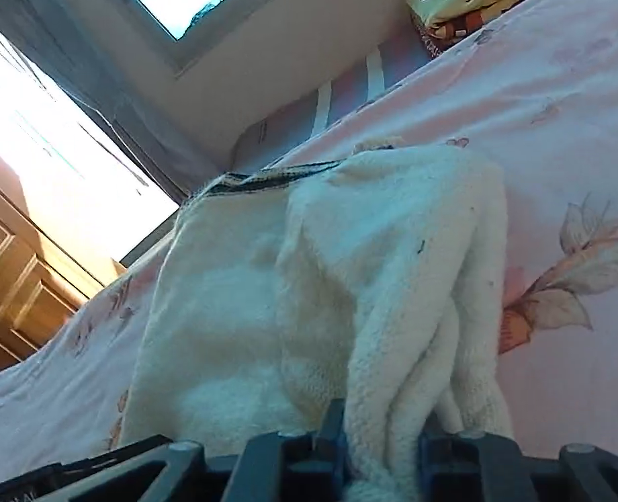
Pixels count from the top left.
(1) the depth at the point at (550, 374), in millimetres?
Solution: It's 144 mm away.
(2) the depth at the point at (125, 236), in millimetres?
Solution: It's 2896 mm away.
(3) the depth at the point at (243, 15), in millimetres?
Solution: It's 1666 mm away.
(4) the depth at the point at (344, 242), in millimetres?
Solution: It's 176 mm away.
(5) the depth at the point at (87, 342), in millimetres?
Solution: It's 543 mm away.
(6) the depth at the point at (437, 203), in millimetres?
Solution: It's 158 mm away.
